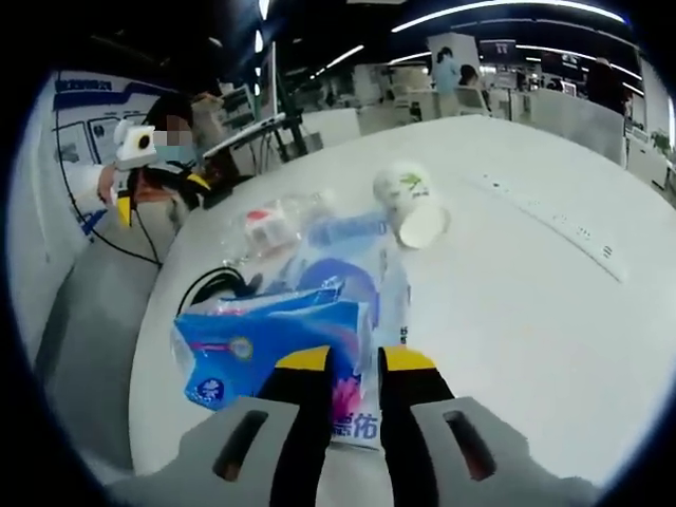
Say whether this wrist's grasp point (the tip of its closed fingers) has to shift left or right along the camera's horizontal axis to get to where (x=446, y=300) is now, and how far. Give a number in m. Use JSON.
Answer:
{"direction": "right", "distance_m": 0.067}

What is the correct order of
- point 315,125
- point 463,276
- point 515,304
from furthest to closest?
point 315,125 > point 463,276 > point 515,304

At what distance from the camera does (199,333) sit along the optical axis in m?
0.12

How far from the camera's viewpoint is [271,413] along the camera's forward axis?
51mm

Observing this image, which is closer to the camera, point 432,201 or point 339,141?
point 432,201

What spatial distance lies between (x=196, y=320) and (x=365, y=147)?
571 millimetres

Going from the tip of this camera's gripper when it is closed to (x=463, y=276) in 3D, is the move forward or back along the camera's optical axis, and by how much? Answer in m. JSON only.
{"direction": "forward", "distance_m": 0.052}

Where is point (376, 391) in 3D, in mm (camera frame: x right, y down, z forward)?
(16, 86, 113)

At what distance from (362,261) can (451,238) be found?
99mm

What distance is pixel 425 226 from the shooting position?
0.20 meters

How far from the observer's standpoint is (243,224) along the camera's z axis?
0.810 ft

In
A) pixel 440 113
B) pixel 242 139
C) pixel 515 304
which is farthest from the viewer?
pixel 440 113

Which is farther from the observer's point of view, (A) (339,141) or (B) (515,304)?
(A) (339,141)

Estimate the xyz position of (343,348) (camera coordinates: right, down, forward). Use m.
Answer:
(-0.003, 0.058, 0.120)

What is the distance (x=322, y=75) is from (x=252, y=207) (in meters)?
5.00

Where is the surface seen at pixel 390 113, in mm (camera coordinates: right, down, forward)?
(900, -2975, 4315)

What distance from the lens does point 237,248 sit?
254 millimetres

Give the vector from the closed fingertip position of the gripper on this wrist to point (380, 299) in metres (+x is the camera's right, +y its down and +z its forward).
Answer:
(0.013, -0.015, 0.041)

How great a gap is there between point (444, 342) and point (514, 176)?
317 mm

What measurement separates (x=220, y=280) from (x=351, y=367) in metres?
0.20

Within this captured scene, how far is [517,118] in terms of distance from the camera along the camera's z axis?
2.21 m

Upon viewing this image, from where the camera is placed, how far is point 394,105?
4.15m

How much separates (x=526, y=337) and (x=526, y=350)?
0.036ft

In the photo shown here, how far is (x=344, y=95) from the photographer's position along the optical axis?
4.14m

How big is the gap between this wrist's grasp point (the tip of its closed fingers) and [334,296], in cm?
4.3

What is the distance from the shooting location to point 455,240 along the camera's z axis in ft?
0.71

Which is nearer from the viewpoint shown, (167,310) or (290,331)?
(290,331)
